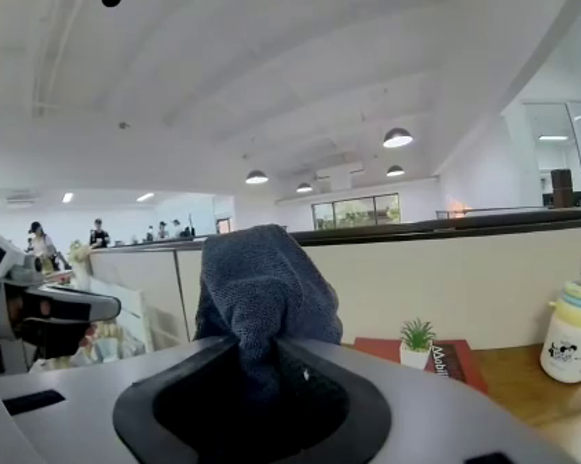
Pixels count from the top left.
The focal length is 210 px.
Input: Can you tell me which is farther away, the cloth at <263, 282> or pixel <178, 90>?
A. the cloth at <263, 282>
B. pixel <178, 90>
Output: B.
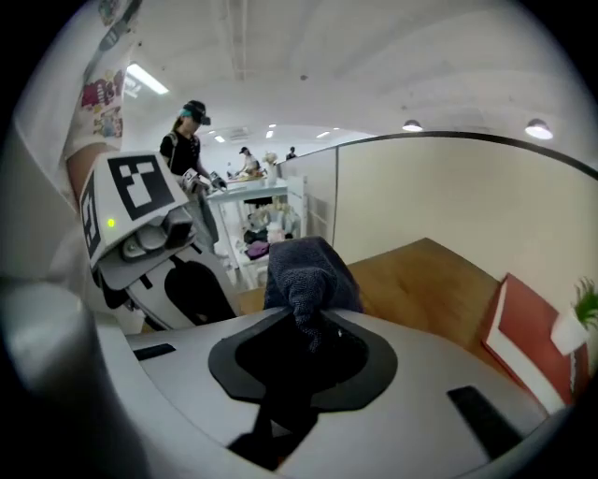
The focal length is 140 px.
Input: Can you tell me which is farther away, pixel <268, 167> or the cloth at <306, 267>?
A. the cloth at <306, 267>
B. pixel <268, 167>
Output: B.
